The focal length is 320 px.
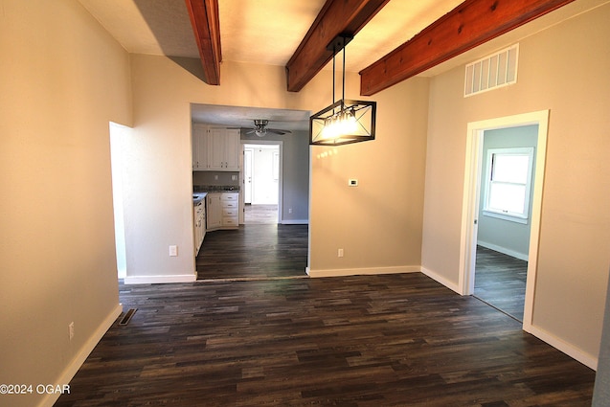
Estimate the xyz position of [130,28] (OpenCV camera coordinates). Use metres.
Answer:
(-1.66, -1.67, 3.02)

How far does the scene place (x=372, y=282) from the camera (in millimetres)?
4251

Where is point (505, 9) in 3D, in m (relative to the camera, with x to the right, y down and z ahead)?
(1.37, -1.33, 2.16)

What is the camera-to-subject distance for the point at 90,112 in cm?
266

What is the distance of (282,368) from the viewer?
7.91ft

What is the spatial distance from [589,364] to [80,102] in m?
4.48

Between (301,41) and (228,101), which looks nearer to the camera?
(301,41)

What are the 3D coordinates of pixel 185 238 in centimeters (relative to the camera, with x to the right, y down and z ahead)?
(-154, 46, 407)

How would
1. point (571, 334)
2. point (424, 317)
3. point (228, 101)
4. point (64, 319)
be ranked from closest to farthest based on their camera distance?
1. point (64, 319)
2. point (571, 334)
3. point (424, 317)
4. point (228, 101)

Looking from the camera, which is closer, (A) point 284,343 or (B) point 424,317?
(A) point 284,343

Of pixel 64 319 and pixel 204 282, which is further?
pixel 204 282

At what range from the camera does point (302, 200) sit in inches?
342

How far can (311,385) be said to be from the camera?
2.23m

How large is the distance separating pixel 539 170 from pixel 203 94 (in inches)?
146

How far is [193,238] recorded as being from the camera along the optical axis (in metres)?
4.22

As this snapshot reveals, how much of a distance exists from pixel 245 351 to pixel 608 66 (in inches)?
141

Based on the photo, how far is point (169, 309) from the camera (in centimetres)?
333

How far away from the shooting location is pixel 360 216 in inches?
177

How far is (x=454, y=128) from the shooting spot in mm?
3989

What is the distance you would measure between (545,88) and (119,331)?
4.43 meters

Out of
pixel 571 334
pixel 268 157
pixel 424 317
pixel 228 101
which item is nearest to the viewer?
pixel 571 334

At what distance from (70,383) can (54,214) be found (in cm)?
118

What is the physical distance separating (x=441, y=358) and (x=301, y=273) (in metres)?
2.34
